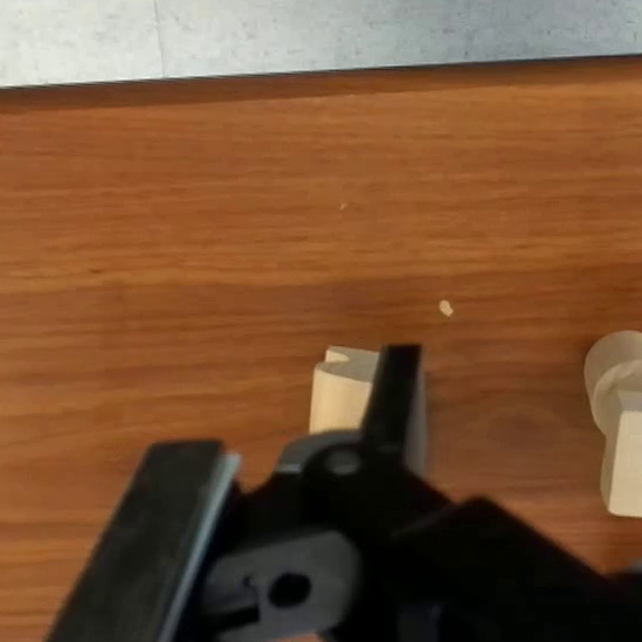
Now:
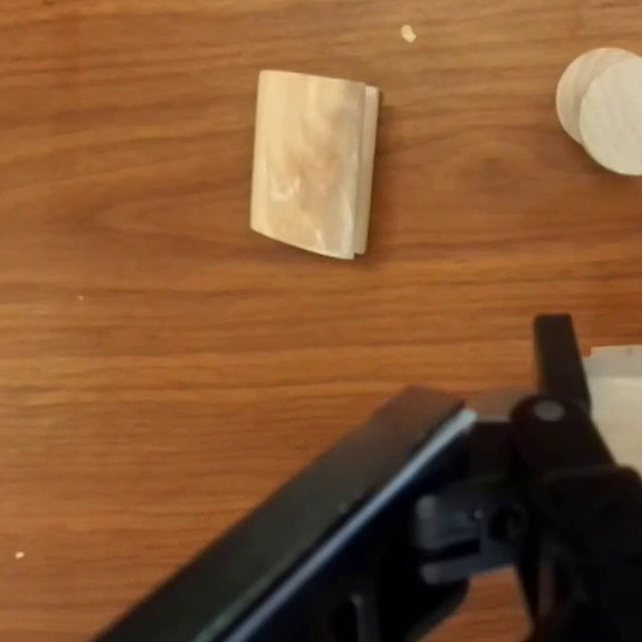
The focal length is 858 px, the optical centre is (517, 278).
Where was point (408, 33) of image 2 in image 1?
[446, 308]
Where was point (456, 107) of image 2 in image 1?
[490, 373]
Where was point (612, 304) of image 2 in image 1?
[624, 542]
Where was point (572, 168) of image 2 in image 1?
[595, 429]
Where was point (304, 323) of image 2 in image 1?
hidden
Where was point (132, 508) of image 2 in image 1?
out of view
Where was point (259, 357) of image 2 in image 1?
hidden
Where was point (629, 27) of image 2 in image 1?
out of view
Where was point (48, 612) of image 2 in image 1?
out of view
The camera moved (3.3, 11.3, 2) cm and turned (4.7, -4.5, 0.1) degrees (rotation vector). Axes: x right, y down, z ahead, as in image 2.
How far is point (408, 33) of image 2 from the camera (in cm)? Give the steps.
Same point in image 1: (446, 308)
Lens distortion: small
Corrected for the turn = (446, 308) rotated by (-4.7, 4.5, -0.1) degrees = (513, 379)
Disparity in y = 379 − 33 = 346 px
Pixels from centre = 379 − 278 = 101 px
Depth = (focal length × move down − pixels from centre × move ahead) / disparity = (858 × 11.3 − 101 × 2) / 346 = (9695.4 − 202) / 346 = 9493.4 / 346 = 27.4 cm
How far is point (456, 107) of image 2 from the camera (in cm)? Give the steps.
Same point in image 1: (490, 373)
Lens distortion: small
Corrected for the turn = (490, 373) rotated by (-4.7, 4.5, -0.1) degrees = (558, 445)
Disparity in y = 445 − 107 = 338 px
Pixels from centre = 445 − 278 = 167 px
Depth = (focal length × move down − pixels from centre × move ahead) / disparity = (858 × 11.3 − 167 × 2) / 338 = (9695.4 − 334) / 338 = 9361.4 / 338 = 27.7 cm
